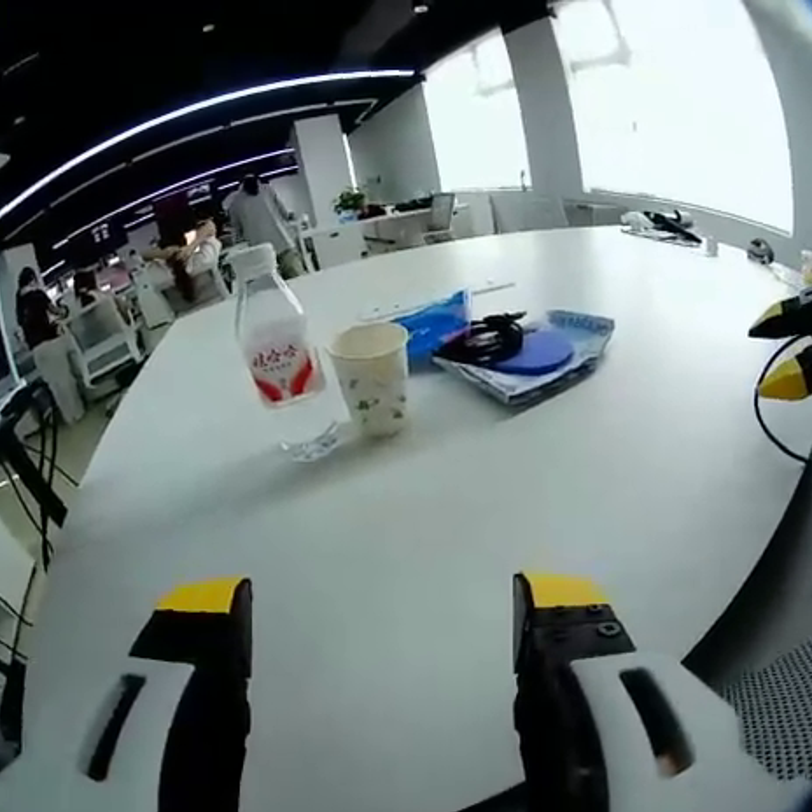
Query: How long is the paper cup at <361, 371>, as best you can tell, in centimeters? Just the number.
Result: 9.8
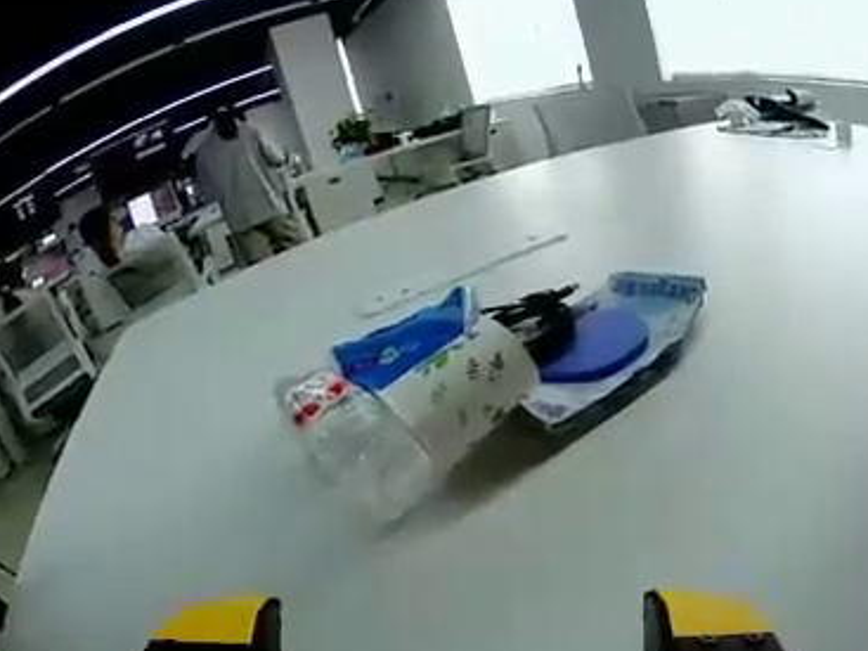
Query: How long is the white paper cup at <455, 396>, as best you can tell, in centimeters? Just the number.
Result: 7.9
